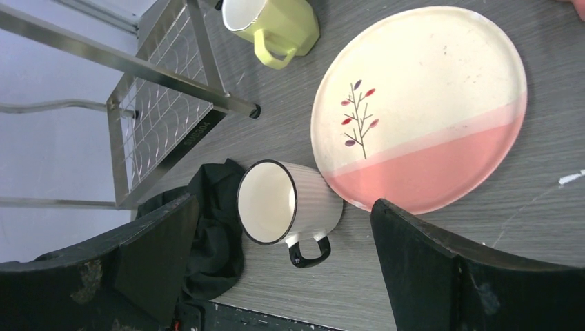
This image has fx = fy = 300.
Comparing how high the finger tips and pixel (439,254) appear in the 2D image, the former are higher.
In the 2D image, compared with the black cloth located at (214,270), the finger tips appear higher.
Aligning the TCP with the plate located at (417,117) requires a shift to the right.
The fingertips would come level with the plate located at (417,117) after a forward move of 138 millimetres.
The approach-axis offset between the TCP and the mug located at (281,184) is 128 millimetres.
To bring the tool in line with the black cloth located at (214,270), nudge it left.
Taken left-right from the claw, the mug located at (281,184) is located 6 millimetres to the left.
